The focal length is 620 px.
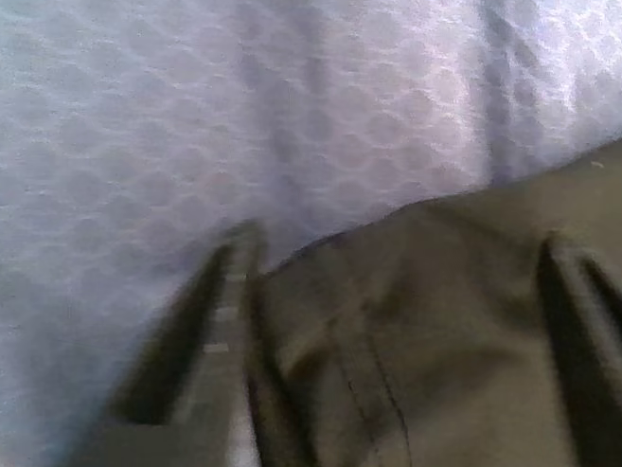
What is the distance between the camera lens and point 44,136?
0.107 meters

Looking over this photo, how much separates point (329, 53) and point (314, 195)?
0.028 meters

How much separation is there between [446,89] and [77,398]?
0.096 m

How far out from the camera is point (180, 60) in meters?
0.113

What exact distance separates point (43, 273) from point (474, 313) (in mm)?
74

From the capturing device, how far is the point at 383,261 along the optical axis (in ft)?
0.319

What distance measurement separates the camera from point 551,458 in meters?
0.115

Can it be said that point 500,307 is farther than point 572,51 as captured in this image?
No

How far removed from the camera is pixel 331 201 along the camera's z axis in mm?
127

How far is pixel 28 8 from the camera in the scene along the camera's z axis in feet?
0.344

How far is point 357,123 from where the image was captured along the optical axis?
12.6cm

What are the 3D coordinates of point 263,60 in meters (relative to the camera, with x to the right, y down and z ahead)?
(-0.009, -0.033, 0.119)

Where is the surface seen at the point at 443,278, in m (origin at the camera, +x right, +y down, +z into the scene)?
(0.022, 0.008, 0.101)

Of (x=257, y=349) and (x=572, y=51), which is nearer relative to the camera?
(x=257, y=349)

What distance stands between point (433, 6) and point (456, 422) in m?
0.084

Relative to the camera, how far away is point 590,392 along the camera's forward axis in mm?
71

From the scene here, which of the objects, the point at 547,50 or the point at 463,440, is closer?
the point at 463,440

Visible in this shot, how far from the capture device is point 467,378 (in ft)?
0.342

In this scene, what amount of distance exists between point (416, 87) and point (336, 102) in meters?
0.018

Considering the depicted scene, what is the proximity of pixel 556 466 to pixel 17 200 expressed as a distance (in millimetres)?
110

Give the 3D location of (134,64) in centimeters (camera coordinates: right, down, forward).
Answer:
(-3.0, -2.9, 11.1)
